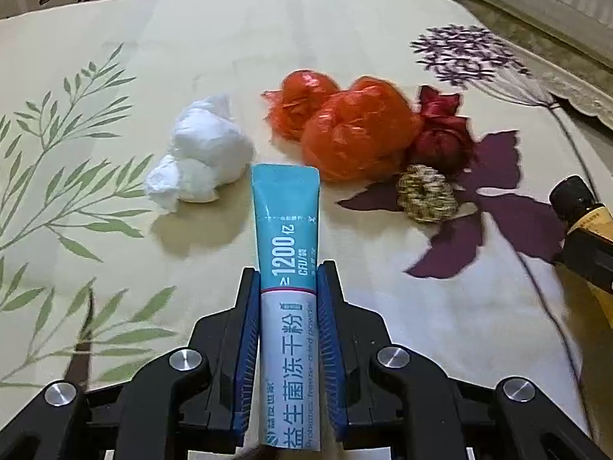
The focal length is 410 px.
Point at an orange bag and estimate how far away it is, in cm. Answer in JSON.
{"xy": [362, 131], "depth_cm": 17.4}
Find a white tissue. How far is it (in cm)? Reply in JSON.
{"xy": [209, 150], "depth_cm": 16.6}
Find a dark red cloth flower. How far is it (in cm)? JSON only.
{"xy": [444, 144], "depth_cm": 18.5}
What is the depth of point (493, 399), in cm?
6.4
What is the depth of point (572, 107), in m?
1.369
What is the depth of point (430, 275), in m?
0.163
